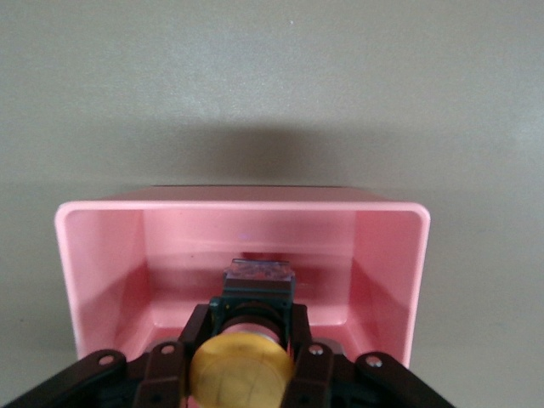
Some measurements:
From this vantage point, how far off is the surface at (97, 246)?
14.3cm.
Roughly how far is the surface at (233, 87) from the surface at (201, 299) in the actual scene?
13.1cm.
How far is it from the surface at (269, 269) over to the surface at (220, 280)?
4.6cm.
Tell me how far it is between the surface at (258, 283) and the surface at (97, 246).
7.5cm.
Of the surface at (220, 280) and the surface at (258, 283), which is a longer way from the camera?
The surface at (220, 280).
Need depth of the surface at (201, 299) from the camera.
21.0cm.
Say the depth of the surface at (269, 269).
17.5cm.
Need depth of the surface at (233, 87) from the camera.
18.3cm.
